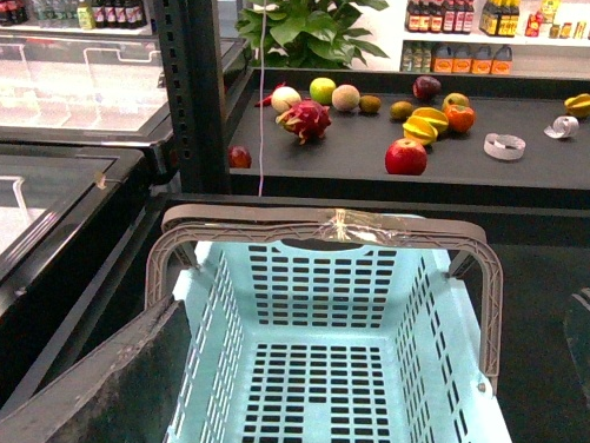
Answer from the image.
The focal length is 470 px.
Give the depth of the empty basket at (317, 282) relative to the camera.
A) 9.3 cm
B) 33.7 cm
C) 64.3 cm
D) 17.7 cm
C
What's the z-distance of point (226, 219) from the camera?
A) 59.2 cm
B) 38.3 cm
B
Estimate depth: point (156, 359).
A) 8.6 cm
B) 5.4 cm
A
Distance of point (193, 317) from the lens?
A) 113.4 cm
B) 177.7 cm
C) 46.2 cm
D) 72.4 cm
C
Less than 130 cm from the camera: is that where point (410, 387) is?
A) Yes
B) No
A
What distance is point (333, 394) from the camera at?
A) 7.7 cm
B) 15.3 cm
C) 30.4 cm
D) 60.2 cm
D
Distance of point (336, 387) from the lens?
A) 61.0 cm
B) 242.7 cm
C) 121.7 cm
A
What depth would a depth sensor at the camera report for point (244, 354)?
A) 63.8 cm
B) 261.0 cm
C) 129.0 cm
A
